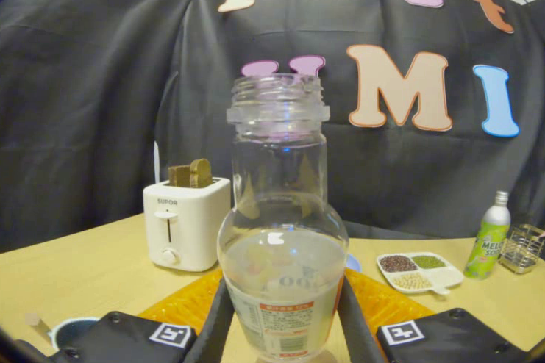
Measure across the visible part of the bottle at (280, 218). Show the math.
Actual span ≈ 5.3 cm
Opposite edges: (227, 214), (343, 223)
Span in pixels = sqrt((343 - 227)^2 + (223 - 214)^2) = 116 px
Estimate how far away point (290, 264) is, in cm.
9.2
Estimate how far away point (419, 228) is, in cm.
70.1
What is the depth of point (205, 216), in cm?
39.7
